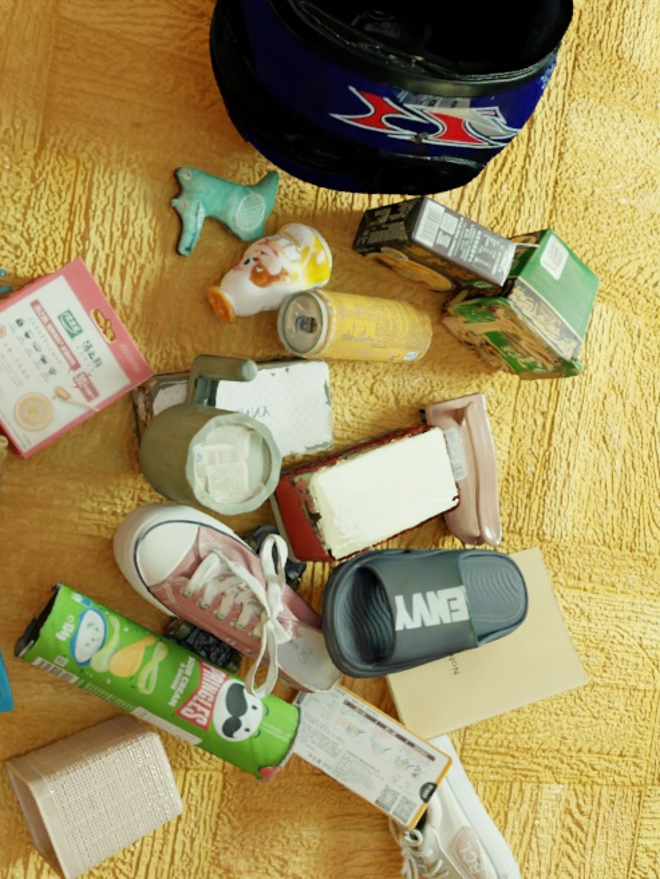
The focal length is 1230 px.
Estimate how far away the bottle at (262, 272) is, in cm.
105.7
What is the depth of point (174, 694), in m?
0.976
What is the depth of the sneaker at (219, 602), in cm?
101.3
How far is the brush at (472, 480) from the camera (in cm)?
116.4
